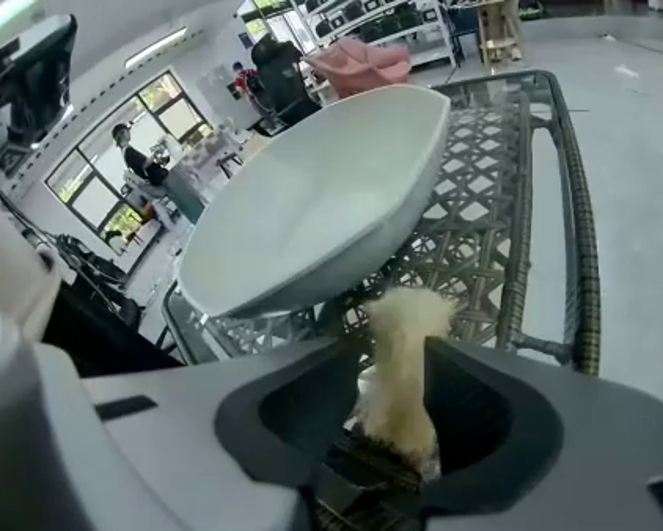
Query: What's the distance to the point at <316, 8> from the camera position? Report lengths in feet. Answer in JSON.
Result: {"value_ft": 7.6}
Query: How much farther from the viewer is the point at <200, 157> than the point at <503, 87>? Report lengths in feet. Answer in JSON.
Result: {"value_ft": 6.7}
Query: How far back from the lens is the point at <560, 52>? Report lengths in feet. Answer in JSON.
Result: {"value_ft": 3.6}
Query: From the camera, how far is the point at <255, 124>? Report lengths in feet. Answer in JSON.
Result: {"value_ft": 5.9}
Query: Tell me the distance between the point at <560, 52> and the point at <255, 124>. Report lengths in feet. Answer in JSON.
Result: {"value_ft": 10.6}
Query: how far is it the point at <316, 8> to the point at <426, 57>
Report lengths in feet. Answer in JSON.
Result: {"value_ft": 6.0}
